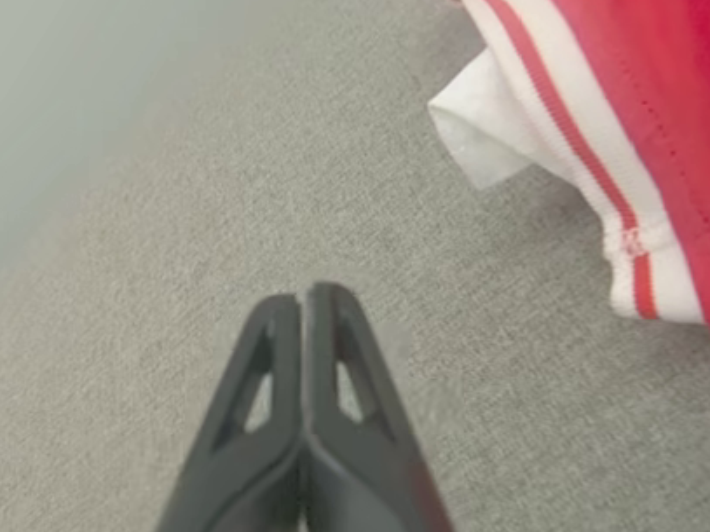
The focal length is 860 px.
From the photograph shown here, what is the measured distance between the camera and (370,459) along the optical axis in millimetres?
80

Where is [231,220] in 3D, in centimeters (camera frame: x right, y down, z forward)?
(-4.6, -1.7, 31.2)

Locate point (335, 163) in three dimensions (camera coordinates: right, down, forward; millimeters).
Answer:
(-7, -34, 284)

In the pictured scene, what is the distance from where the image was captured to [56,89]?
0.715 meters

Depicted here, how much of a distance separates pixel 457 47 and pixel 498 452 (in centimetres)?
13.2

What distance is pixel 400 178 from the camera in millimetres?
255

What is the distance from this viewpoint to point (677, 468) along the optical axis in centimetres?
17.0

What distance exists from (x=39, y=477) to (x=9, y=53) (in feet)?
1.574

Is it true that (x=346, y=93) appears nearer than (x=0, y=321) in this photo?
Yes

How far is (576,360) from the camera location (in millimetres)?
192

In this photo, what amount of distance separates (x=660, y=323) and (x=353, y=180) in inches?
4.50

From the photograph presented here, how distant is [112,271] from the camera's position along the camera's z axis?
361 millimetres

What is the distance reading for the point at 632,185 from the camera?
0.548 feet

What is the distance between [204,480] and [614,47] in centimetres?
12.6

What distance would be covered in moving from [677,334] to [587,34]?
0.064 meters

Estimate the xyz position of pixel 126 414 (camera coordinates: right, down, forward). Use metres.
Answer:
(-0.079, 0.051, 0.297)

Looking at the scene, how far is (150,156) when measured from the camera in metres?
0.399

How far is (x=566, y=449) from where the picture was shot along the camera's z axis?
0.605 feet

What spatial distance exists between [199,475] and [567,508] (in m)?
0.118
